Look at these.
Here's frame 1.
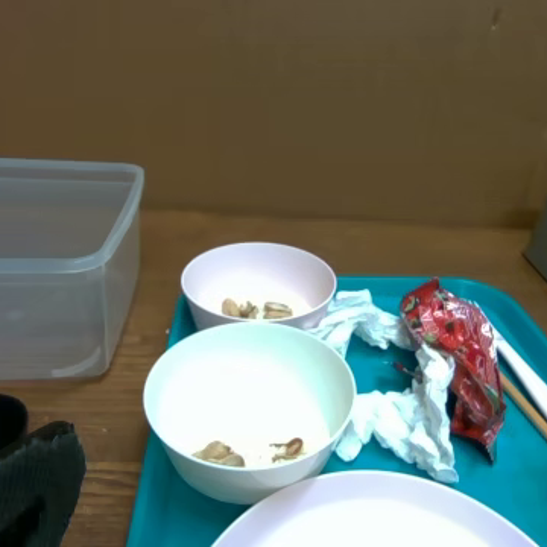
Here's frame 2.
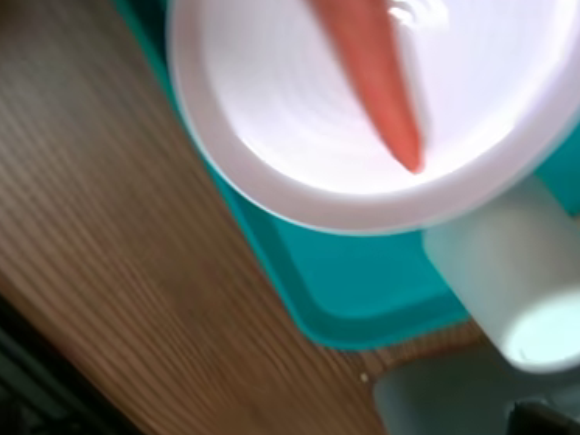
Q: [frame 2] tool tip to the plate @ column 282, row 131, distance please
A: 16.4 cm
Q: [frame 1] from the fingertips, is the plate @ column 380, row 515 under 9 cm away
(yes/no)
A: no
